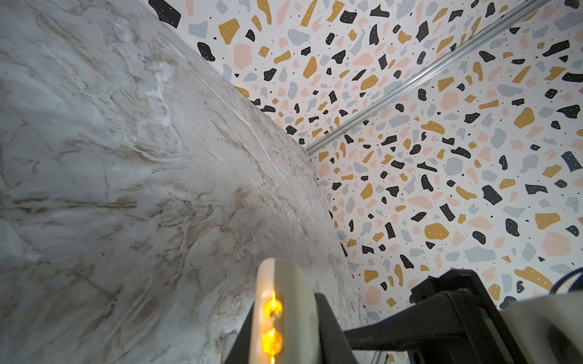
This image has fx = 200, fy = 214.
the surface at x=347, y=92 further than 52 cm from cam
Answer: Yes
